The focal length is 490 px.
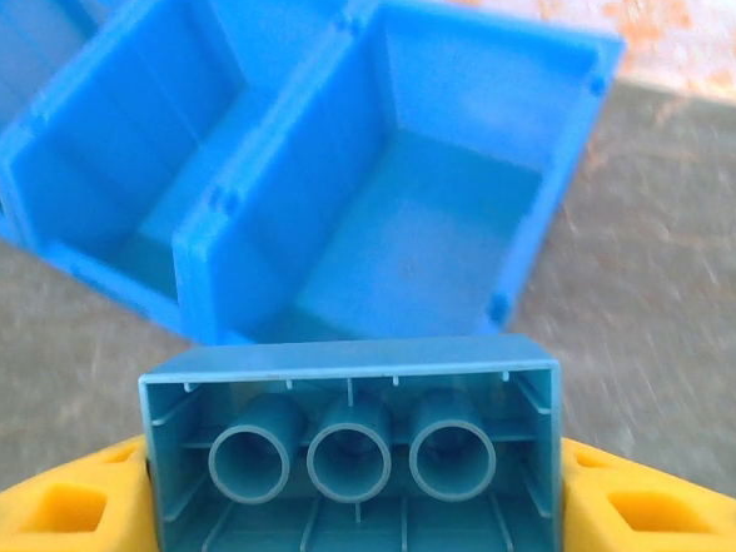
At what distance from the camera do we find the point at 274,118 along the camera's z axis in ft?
0.887

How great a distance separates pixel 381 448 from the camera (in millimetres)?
75

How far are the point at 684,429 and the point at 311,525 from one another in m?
0.278

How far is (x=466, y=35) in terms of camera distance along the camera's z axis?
29.0 centimetres

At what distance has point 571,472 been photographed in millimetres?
75

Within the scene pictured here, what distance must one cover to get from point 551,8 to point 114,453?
0.441 meters

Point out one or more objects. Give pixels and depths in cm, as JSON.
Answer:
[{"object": "bright blue plastic tray", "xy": [264, 252], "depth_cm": 28.5}, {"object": "light blue studded plastic brick", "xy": [352, 448], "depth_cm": 8.5}]

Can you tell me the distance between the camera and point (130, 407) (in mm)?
329

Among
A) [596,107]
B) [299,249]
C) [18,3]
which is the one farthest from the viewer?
[18,3]

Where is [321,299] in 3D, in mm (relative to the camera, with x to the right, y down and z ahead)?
(-33, 16, 339)

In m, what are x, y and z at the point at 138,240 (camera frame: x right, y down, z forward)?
(-0.182, -0.028, 0.384)

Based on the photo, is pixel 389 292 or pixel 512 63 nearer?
pixel 512 63

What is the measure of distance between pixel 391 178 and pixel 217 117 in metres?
0.168

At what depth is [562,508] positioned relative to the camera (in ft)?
0.214

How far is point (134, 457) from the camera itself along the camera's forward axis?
0.079m

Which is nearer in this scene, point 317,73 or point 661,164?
point 317,73

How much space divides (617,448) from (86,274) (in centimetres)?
34.2

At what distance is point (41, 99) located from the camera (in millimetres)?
305
